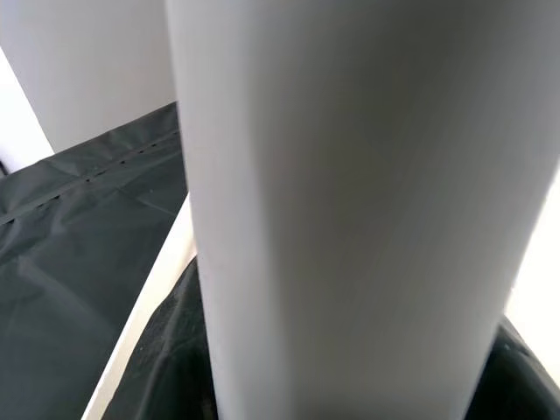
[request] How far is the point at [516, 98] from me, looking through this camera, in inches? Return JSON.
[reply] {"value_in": 1.7}
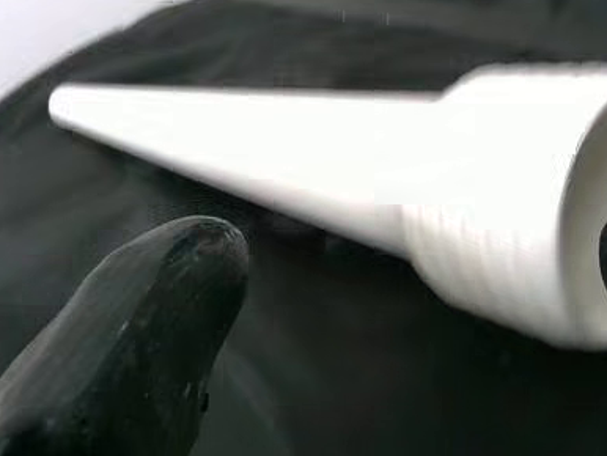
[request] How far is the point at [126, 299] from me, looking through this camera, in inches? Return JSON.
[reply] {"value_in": 2.9}
